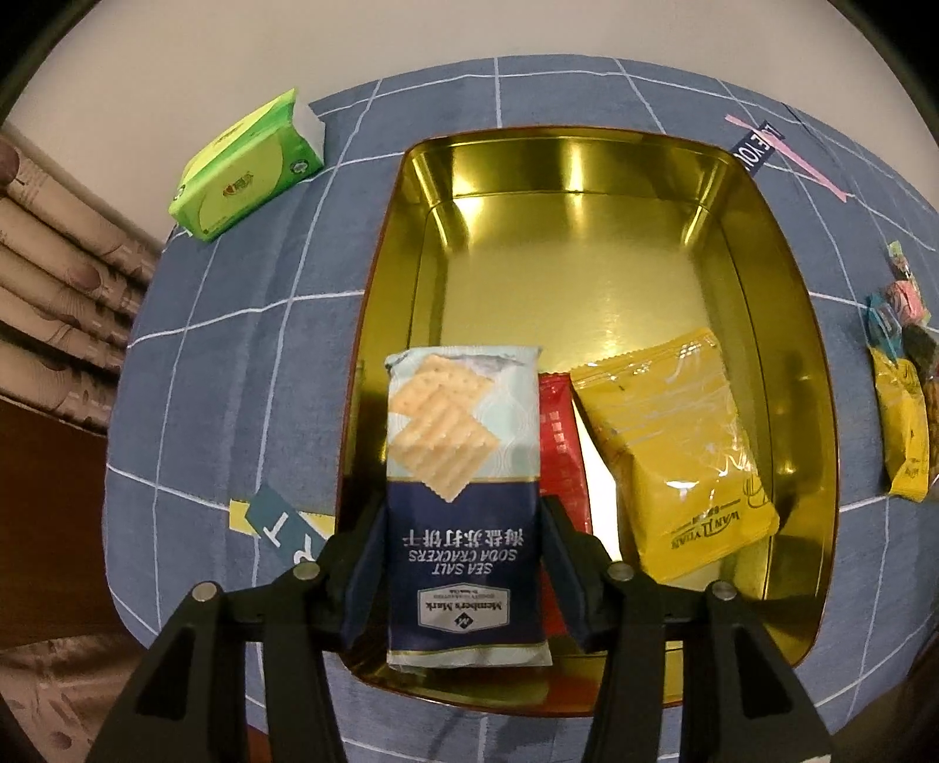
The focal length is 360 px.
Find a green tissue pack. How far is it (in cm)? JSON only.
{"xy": [247, 171], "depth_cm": 19.9}
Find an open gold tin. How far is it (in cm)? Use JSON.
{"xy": [587, 176], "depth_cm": 16.0}
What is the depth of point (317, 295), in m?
0.191
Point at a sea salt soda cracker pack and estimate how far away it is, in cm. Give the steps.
Pixel: (464, 493)
Endpoints: (386, 510), (537, 505)
Apparent size = √((537 - 386)² + (510 - 505)²) = 151 px
Actual size ≈ 4.7 cm
Distance = focal length · actual size / apparent size = 360 · 4.7 / 151 = 11.2 cm
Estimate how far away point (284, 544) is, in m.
0.157
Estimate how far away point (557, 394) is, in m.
0.141
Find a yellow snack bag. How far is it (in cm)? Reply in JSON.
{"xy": [675, 452], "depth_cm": 11.7}
